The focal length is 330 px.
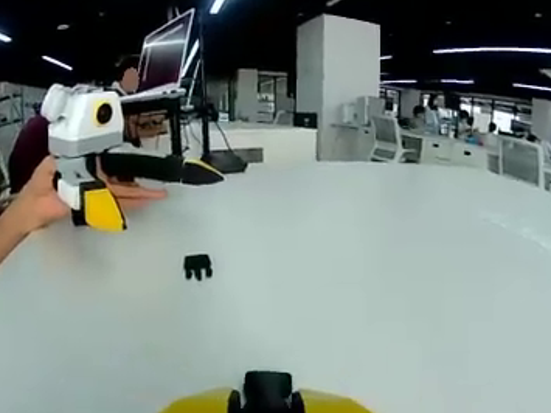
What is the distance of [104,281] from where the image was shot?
215 mm

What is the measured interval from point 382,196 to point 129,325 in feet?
1.426

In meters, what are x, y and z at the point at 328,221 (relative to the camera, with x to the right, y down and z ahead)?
(0.061, 0.016, 0.374)

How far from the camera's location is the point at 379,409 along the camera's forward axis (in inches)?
4.75

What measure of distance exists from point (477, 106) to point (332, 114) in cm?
281.7

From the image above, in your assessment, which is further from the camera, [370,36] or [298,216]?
[370,36]

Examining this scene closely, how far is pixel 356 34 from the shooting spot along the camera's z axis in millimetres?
4654

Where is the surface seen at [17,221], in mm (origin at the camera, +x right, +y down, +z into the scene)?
(-301, 5, 298)

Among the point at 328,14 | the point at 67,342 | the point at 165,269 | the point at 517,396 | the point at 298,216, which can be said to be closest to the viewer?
the point at 517,396

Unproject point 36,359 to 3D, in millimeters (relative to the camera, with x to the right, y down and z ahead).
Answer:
(-130, 78, 128)

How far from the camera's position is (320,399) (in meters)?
0.096

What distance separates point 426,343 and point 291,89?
19.929 feet

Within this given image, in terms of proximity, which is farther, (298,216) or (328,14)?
(328,14)

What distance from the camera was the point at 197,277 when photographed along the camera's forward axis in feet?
0.750

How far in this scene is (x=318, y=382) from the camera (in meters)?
0.138

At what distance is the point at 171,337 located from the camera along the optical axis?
164mm

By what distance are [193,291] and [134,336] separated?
5.9cm

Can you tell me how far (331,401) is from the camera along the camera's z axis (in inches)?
3.73

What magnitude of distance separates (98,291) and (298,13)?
5.590 metres

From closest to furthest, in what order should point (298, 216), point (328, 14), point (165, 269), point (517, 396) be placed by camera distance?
point (517, 396) < point (165, 269) < point (298, 216) < point (328, 14)

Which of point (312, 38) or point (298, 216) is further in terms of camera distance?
point (312, 38)

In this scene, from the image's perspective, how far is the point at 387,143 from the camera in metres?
3.409

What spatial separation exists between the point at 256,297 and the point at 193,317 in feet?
0.152
